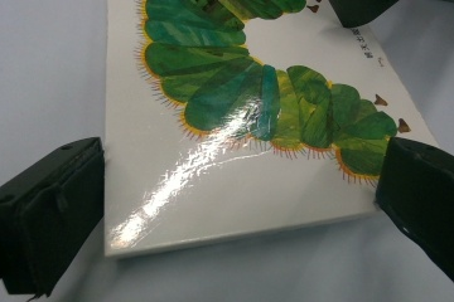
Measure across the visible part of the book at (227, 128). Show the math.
Real span ≈ 12.2 cm
Edge pixels: (106, 128), (426, 128)
Span in pixels = 426 - 106 = 320 px
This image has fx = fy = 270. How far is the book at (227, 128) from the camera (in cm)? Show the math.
Depth = focal length × real span / span in pixels = 270 × 12.2 / 320 = 10.3 cm
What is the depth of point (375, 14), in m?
0.124
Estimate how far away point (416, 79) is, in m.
0.146
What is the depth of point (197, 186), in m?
0.092
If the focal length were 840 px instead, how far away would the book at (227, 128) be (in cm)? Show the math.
Depth = focal length × real span / span in pixels = 840 × 12.2 / 320 = 32.0 cm
